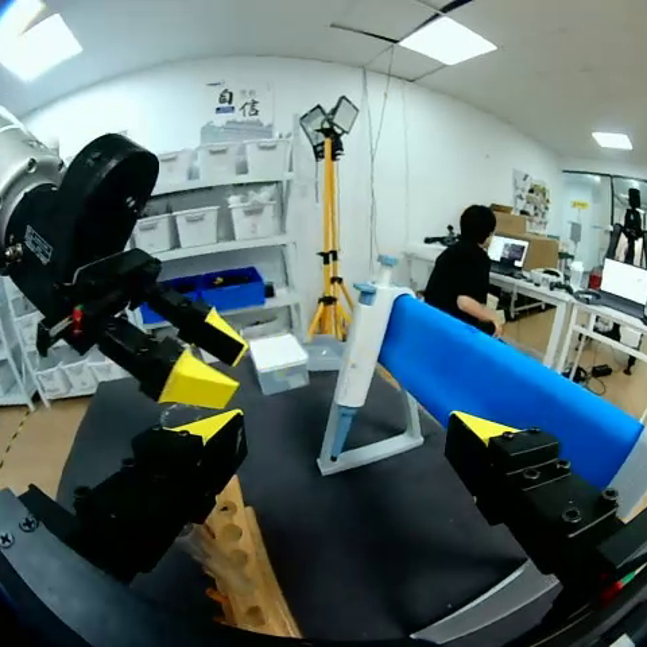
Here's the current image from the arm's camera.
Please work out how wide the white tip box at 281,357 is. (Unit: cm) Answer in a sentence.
The estimated width of the white tip box at 281,357 is 10.5 centimetres.
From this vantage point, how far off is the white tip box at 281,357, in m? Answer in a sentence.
The depth of the white tip box at 281,357 is 0.558 metres.
